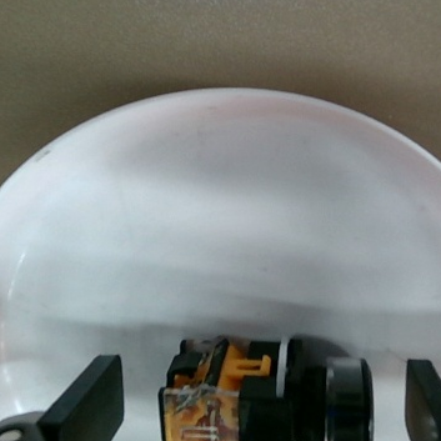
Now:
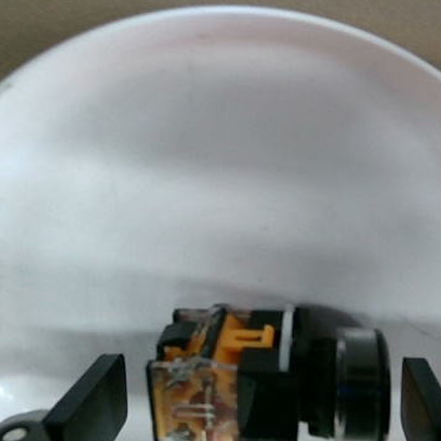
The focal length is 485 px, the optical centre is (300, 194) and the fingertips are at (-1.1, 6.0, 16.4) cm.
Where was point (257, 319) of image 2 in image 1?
[256, 349]
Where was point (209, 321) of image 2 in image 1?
[213, 351]
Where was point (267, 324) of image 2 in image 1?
[265, 354]
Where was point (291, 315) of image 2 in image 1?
[286, 346]
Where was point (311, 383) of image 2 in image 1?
[303, 407]
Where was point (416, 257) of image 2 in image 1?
[397, 294]
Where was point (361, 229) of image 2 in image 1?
[348, 270]
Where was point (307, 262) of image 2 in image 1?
[301, 299]
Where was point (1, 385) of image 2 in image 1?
[22, 396]
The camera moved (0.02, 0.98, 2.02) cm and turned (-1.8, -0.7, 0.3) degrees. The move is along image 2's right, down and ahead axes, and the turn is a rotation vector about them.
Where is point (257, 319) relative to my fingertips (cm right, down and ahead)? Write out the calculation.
Same point in image 1: (256, 349)
Lens distortion: small
Without the rotation = (256, 349) rotated by (1.8, 0.7, -0.3) degrees = (263, 332)
Disparity in y = 332 − 319 = 13 px
Pixels from centre = 332 − 194 = 138 px
Depth = (focal length × move down − pixels from centre × move ahead) / disparity = (485 × 0.98 − 138 × 2.02) / 13 = (475.3 − 278.76) / 13 = 196.54 / 13 = 15.1 cm
Right of the camera = (x − centre x) × depth / focal length = (257 − 300) × 15.1 / 485 = -1.3 cm
Down from the camera = (y − centre y) × depth / focal length = (319 − 194) × 15.1 / 485 = 3.9 cm
From the fingertips = (right, down, depth) − fingertips = (-1.3, 3.9, 15.1) − (-1.1, 6.0, 16.4) = (-0.2, -2.1, -1.3) cm
If I closed now, would that point be between the fingertips? no
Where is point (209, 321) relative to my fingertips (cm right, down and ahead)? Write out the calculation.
Same point in image 1: (213, 351)
Lens distortion: small
Without the rotation = (213, 351) rotated by (1.8, 0.7, -0.3) degrees = (221, 334)
Disparity in y = 334 − 321 = 13 px
Pixels from centre = 334 − 194 = 140 px
Depth = (focal length × move down − pixels from centre × move ahead) / disparity = (485 × 0.98 − 140 × 2.02) / 13 = (475.3 − 282.8) / 13 = 192.5 / 13 = 14.8 cm
Right of the camera = (x − centre x) × depth / focal length = (209 − 300) × 14.8 / 485 = -2.8 cm
Down from the camera = (y − centre y) × depth / focal length = (321 − 194) × 14.8 / 485 = 3.9 cm
From the fingertips = (right, down, depth) − fingertips = (-2.8, 3.9, 14.8) − (-1.1, 6.0, 16.4) = (-1.7, -2.1, -1.6) cm
If I closed now, would that point be between the fingertips? no
